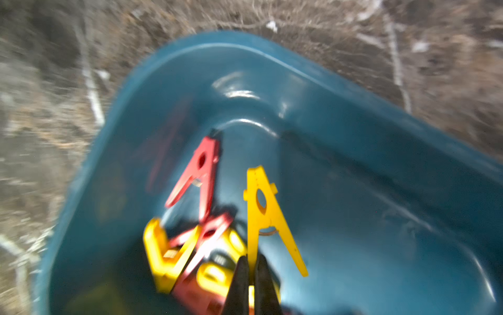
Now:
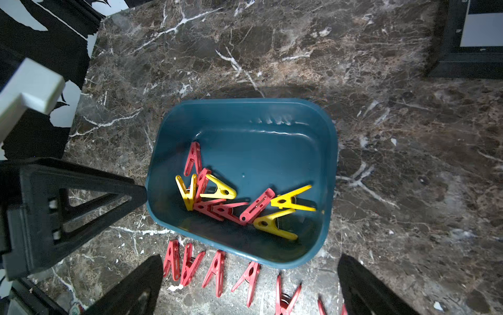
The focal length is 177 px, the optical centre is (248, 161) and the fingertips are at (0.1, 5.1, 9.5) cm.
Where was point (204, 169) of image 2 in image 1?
[220, 213]
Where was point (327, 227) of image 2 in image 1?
out of view
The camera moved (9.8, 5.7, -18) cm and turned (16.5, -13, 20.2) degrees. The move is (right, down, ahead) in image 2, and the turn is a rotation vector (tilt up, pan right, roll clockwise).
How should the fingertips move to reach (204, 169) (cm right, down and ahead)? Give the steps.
In image 1: (220, 213)
Lens distortion: small
Corrected for the turn = (220, 213) rotated by (-16.5, 13, -20.2) degrees = (291, 275)
Disparity in y = 275 - 169 = 106 px
Pixels from centre = 275 - 161 = 114 px
Depth = (focal length × move down - pixels from centre × move ahead) / disparity = (177 × 5.7 - 114 × (-18)) / 106 = (1008.9 - (-2052)) / 106 = 3060.9 / 106 = 28.9 cm
Right of the camera ≈ -7.2 cm
Down from the camera ≈ 1.1 cm
From the fingertips = (right, down, depth) - fingertips = (-7.2, 1.1, 28.9) - (0.1, 5.1, 9.5) = (-7.3, -4.0, 19.4) cm
Would closing now pinch that exact spot? no
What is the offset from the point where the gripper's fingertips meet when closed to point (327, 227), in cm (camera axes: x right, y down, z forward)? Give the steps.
In image 1: out of view, so can't triangulate
Depth ≈ 16.0 cm
Right of the camera ≈ 7.2 cm
Down from the camera ≈ 5.5 cm
From the fingertips = (right, down, depth) - fingertips = (7.2, 5.5, 16.0) - (0.1, 5.1, 9.5) = (7.1, 0.4, 6.5) cm
Would closing now pinch that exact spot? no
